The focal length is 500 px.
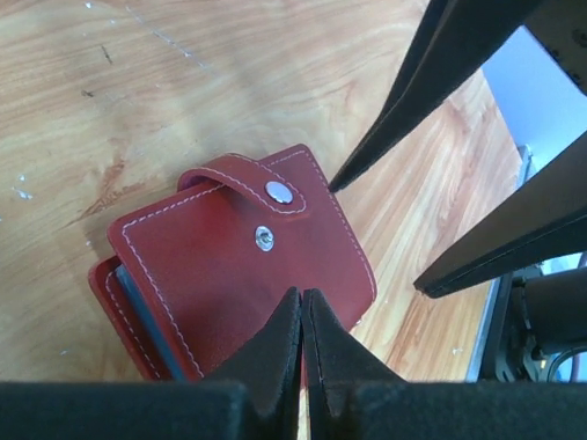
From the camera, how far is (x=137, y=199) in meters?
0.160

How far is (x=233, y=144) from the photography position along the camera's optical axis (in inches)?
8.01

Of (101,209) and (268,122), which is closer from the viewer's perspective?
(101,209)

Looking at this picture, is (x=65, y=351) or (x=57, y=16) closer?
(x=65, y=351)

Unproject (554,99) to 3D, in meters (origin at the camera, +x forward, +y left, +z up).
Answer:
(0.596, -0.315, 0.146)

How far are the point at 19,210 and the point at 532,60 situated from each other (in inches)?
23.58

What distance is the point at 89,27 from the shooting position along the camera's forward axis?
166mm

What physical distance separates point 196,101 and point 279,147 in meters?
0.046

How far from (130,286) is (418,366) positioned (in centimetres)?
17.6

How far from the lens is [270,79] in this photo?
9.30 inches

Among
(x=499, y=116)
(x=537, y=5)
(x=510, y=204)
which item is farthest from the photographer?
(x=499, y=116)

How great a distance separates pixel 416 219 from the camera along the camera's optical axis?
1.032 feet

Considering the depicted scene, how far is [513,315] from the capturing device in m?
0.375

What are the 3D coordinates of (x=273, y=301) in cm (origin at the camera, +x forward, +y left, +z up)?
(16.6, 0.6, -2.7)

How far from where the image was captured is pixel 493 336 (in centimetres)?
34.8

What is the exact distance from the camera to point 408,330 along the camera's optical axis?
267mm

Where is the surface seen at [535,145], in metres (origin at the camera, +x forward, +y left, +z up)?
(0.639, -0.313, 0.097)

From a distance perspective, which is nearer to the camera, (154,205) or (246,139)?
(154,205)

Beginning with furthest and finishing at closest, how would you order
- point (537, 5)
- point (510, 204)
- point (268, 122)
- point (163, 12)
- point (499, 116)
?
point (499, 116)
point (268, 122)
point (163, 12)
point (510, 204)
point (537, 5)

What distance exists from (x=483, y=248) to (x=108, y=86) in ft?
0.416

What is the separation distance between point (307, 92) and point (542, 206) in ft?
0.511

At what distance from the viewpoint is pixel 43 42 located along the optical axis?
15.2cm

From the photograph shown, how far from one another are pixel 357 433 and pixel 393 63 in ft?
1.170
